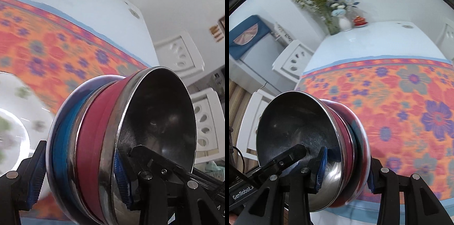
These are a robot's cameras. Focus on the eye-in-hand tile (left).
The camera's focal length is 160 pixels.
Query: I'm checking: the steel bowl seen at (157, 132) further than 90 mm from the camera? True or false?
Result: true
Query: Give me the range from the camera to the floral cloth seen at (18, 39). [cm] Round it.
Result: Depth: 27 cm.
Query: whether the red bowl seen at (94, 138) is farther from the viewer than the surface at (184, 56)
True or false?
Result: false
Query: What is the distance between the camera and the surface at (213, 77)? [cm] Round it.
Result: Close to 356 cm.
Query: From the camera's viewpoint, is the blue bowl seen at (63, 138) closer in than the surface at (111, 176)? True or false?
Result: false
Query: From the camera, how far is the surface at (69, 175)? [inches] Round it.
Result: Around 4 in.
